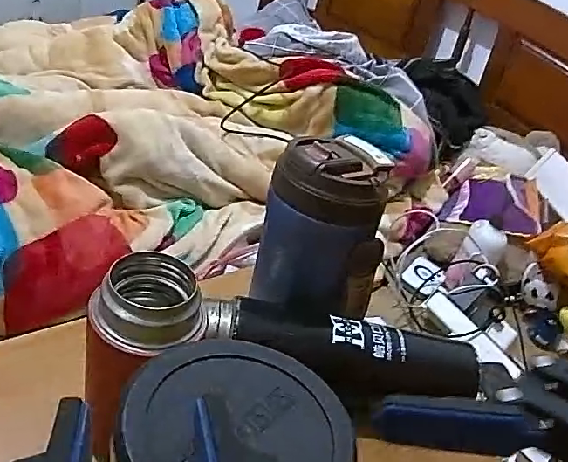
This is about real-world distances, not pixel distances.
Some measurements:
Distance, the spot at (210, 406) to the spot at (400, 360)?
26.3 centimetres.
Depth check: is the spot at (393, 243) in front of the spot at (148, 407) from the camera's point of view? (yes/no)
No.
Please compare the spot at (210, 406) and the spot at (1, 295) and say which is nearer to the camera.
The spot at (210, 406).
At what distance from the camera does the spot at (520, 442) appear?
15.8 centimetres.
